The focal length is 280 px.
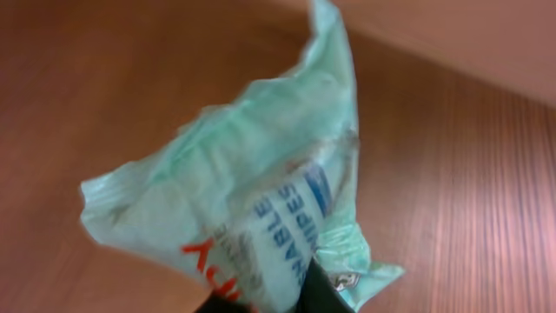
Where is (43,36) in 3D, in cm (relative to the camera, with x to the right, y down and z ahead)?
(-21.0, -10.9, 25.3)

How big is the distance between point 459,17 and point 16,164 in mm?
422

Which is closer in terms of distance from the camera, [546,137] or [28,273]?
[28,273]

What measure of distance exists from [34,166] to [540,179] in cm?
46.4

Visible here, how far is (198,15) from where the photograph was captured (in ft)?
0.949

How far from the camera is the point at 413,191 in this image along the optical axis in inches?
10.15

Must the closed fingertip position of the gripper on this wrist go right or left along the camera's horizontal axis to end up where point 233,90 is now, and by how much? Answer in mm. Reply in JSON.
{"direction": "left", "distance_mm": 39}

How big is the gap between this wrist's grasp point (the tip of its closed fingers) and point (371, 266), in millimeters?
163

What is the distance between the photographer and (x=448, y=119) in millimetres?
296

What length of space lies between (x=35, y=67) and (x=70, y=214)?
0.138 meters

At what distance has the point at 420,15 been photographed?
299 millimetres

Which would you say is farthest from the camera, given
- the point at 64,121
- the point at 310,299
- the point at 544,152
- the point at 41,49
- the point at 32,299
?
the point at 544,152

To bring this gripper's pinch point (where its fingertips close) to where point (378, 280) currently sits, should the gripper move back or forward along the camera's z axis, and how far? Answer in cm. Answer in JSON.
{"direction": "forward", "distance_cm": 12.9}

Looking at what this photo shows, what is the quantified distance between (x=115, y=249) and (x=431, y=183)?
10.75 inches

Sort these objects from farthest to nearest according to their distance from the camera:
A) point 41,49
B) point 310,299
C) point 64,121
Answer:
point 41,49
point 64,121
point 310,299

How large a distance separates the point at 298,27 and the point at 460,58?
0.620ft

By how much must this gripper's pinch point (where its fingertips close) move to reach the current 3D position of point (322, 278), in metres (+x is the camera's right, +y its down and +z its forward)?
(0.012, -0.005, -0.026)

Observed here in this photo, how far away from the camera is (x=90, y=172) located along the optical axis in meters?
0.217

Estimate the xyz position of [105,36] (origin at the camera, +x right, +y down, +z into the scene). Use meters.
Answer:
(-0.160, -0.112, 0.262)

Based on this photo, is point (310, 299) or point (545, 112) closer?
point (310, 299)

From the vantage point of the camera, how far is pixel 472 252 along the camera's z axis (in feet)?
0.808

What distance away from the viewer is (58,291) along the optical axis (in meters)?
0.188

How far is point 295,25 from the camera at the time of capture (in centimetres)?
30.6

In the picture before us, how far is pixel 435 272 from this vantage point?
0.235 metres

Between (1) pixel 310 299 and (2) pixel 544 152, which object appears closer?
(1) pixel 310 299

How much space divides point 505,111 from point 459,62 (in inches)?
2.96

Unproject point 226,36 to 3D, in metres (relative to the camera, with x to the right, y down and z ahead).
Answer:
(-0.050, -0.121, 0.285)
